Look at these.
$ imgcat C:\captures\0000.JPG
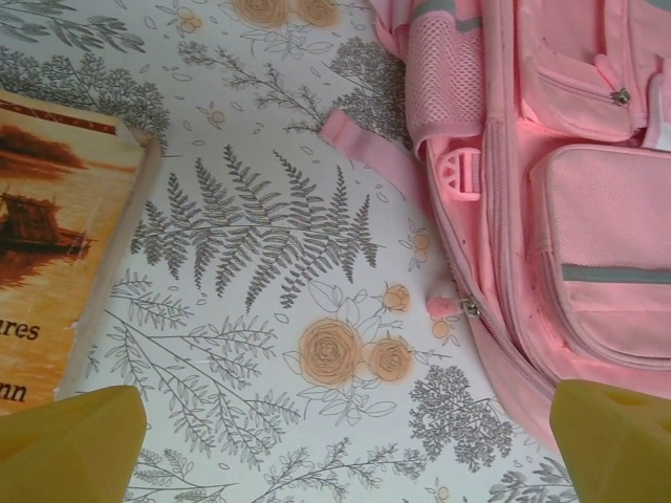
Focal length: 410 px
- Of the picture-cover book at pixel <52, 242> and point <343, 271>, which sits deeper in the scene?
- Point <343, 271>
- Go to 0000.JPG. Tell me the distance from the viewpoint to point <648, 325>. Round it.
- 26 cm
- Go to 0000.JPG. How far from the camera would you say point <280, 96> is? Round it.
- 27 cm
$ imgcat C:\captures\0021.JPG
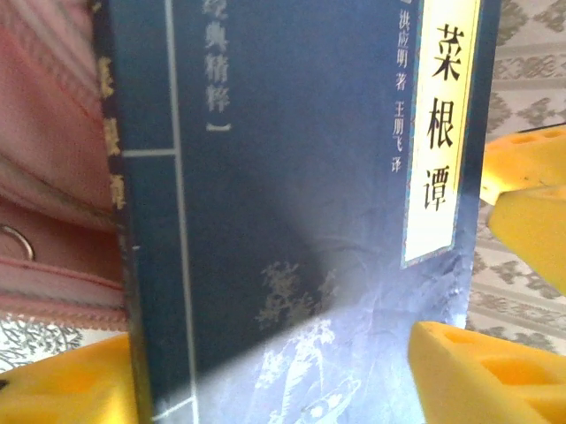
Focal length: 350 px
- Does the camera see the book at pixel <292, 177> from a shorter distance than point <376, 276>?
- Yes
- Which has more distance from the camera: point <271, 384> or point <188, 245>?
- Point <271, 384>
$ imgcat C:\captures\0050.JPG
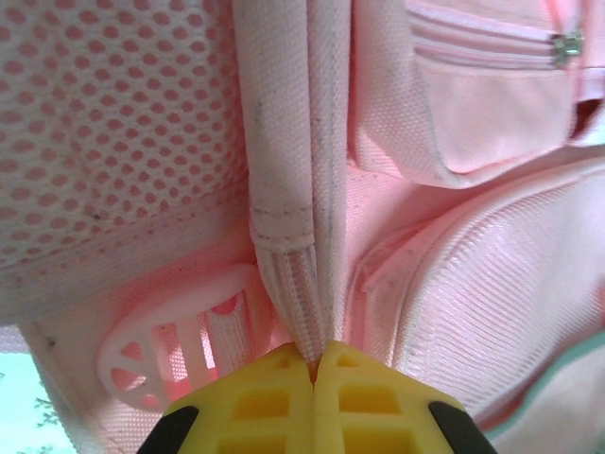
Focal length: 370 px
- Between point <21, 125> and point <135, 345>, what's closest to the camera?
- Point <21, 125>
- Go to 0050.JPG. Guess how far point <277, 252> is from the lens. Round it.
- 8 cm
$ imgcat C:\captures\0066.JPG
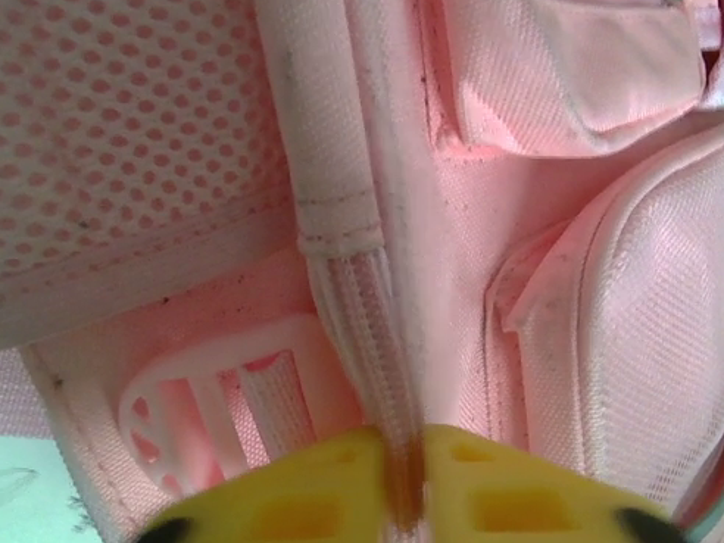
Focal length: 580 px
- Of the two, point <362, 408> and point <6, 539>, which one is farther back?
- Point <6, 539>
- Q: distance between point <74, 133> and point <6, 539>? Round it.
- 13 cm
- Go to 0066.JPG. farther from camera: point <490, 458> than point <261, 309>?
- No
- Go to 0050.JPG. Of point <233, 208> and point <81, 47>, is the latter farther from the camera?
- No
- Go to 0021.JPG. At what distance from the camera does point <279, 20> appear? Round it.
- 6 cm
